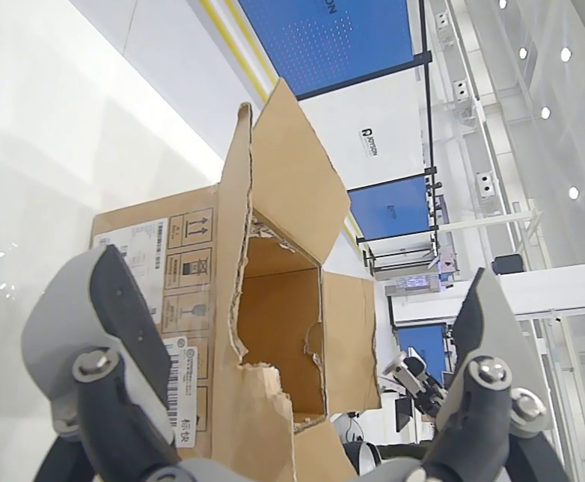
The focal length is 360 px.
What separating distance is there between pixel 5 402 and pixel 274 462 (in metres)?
0.242

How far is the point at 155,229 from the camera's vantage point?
1.146 feet

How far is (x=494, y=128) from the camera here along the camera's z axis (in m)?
7.976

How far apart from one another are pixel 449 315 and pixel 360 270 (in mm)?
2643

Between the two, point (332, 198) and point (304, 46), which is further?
point (304, 46)

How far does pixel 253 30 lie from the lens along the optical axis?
7.446 ft

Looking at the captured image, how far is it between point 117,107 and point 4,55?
0.434 feet

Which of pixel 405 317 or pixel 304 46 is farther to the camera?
pixel 405 317

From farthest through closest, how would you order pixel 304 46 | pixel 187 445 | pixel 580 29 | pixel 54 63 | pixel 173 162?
1. pixel 580 29
2. pixel 304 46
3. pixel 173 162
4. pixel 54 63
5. pixel 187 445

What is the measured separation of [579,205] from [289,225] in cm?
880.8

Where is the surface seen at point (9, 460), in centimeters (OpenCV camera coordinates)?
(-22.6, 17.4, 26.9)

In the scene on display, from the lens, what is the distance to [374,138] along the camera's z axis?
3.133 meters

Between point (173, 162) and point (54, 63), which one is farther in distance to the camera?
point (173, 162)

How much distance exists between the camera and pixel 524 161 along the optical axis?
25.064ft

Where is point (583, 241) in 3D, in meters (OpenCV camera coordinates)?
(5.790, -0.007, 6.762)

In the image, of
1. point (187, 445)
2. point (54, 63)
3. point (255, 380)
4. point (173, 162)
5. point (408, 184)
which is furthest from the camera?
point (408, 184)

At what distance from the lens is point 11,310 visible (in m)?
0.297

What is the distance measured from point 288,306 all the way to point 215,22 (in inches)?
80.16

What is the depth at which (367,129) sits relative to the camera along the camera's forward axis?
3.033 metres

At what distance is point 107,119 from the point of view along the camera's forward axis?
0.432 metres

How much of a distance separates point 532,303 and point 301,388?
6.992 m

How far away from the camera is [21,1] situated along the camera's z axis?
347 millimetres

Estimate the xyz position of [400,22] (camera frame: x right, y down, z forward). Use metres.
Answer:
(0.649, -1.325, 2.154)
